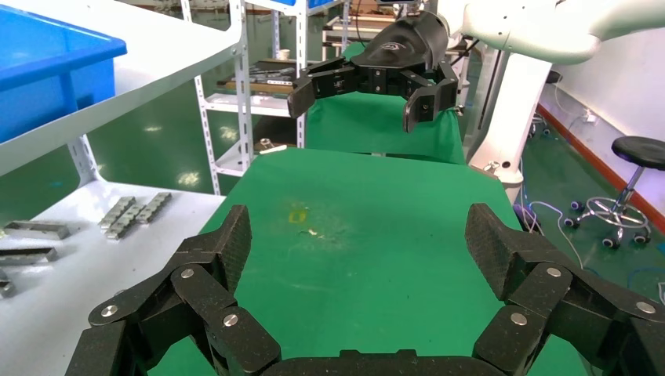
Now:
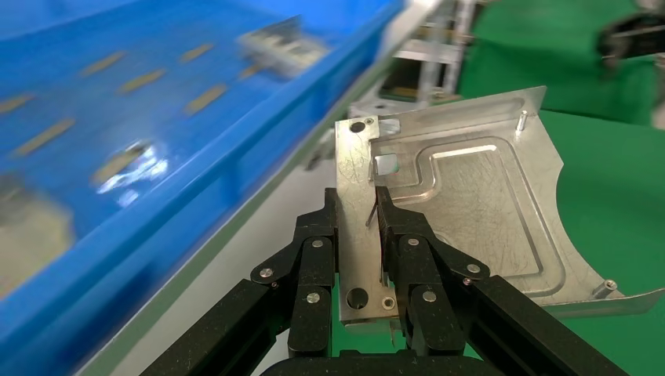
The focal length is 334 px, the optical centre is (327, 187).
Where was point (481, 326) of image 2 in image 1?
on the gripper
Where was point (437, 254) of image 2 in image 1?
on the gripper
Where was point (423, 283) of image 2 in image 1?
on the gripper
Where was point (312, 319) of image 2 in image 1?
on the gripper
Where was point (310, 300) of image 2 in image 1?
on the gripper
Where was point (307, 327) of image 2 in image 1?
on the gripper
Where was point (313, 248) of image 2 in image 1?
on the gripper
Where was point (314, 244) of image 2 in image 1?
on the gripper
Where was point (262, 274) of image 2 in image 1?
on the gripper
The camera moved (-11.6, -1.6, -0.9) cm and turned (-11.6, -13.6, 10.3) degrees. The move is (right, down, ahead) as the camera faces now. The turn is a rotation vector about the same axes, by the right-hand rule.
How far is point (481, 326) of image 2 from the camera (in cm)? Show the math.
In image 1: it moves with the camera, so can't triangulate
Depth ≈ 9.9 cm
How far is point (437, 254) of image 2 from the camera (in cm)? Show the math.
In image 1: it moves with the camera, so can't triangulate
Depth ≈ 11.3 cm
